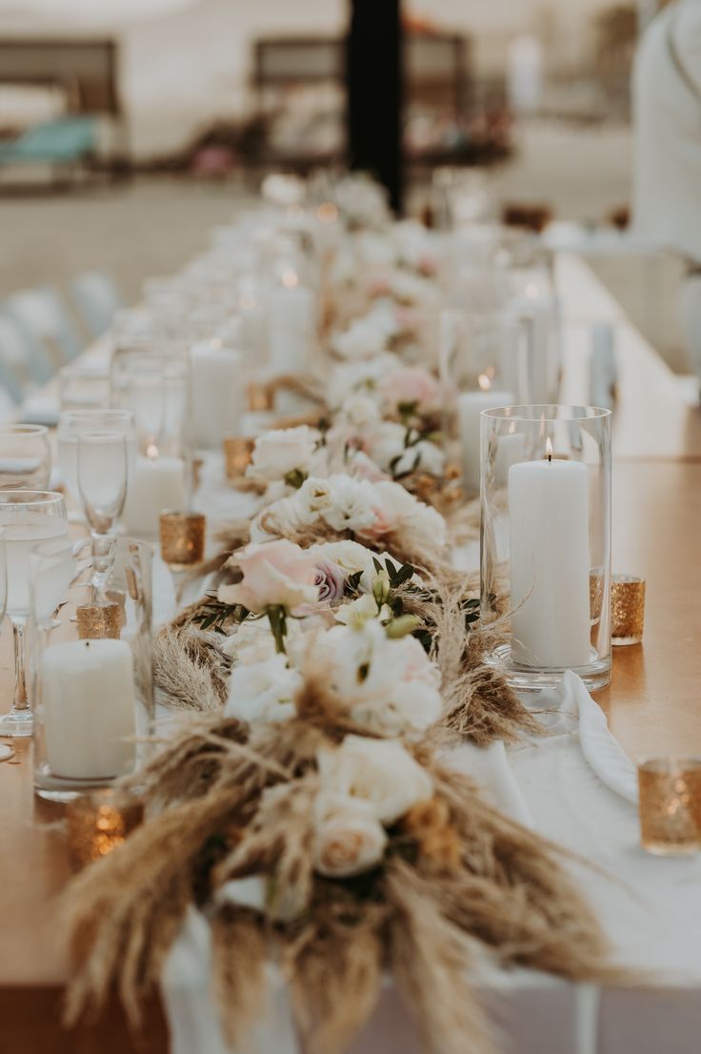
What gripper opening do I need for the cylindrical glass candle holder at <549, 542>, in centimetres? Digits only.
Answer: 10.1
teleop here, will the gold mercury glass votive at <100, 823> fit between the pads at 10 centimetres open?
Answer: Yes.
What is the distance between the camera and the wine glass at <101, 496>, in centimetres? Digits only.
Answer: 200.4
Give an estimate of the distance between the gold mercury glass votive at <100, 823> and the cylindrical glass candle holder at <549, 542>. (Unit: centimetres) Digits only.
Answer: 46.3
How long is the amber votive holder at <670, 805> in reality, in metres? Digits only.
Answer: 0.064
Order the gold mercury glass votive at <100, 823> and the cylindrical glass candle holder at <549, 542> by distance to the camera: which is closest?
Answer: gold mercury glass votive
